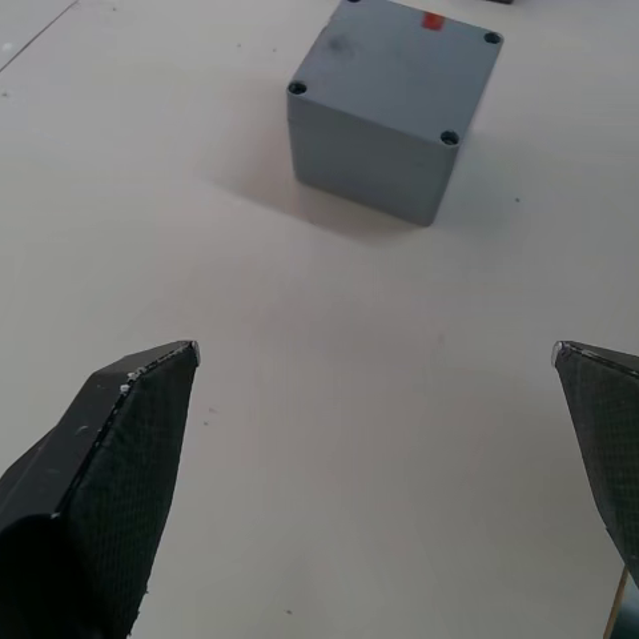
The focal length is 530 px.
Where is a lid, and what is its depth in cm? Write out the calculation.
Position in the image: (393, 67)
Edge pixels: (317, 39), (482, 92)
Size in pixels = sqrt((482 - 317)**2 + (92 - 39)**2) = 173 px
Physical size ~ 7.4 cm
Depth = focal length * physical size / size in pixels = 530 * 7.4 / 173 = 22.7 cm
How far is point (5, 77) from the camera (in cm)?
29.0
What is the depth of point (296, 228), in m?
0.25
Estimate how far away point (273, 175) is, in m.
0.27
